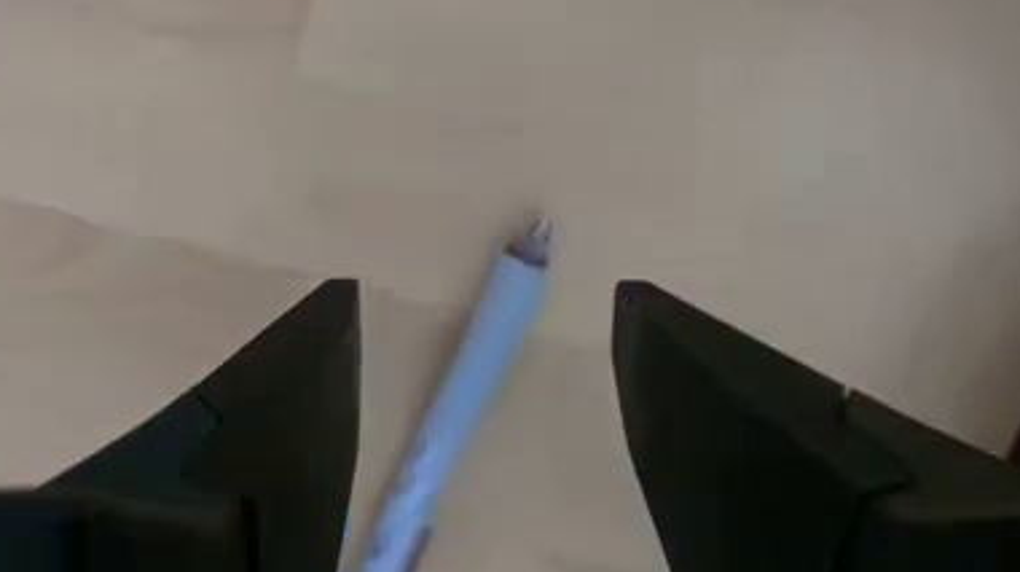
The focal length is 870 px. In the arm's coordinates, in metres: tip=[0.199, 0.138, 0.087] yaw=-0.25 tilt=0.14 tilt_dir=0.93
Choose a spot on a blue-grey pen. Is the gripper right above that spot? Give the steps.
Blue-grey pen: pixel (511, 304)
Going straight down, the gripper lands at: (421, 144)
Gap right in the picture ≈ 0.023 m
Gap up in the picture ≈ -0.040 m
Picture right, in the arm's axes = (cos(yaw), sin(yaw)) = (cos(-0.25), sin(-0.25)) = (0.969, -0.247)
Picture up, in the arm's axes = (-sin(yaw), cos(yaw)) = (0.247, 0.969)
Move = gap right × picture right + gap up × picture up = 0.023 × (0.969, -0.247) + (-0.040) × (0.247, 0.969) = (0.012, -0.044) m
New position = tip + move = (0.199, 0.138) + (0.012, -0.044) = (0.211, 0.094) m
Distance to move = √(0.012² + (-0.044)²) = 0.046 m
Lined up (within 0.02 m)? 0.046 ≥ 0.02, so no
